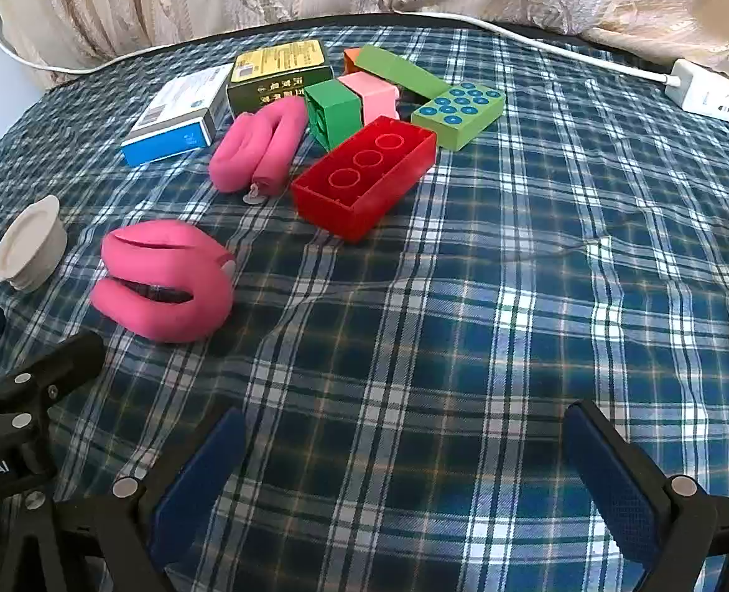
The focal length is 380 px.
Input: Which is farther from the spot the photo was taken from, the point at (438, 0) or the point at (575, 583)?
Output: point at (438, 0)
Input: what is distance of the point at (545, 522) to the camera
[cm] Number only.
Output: 9
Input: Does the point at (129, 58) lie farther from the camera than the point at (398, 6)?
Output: yes
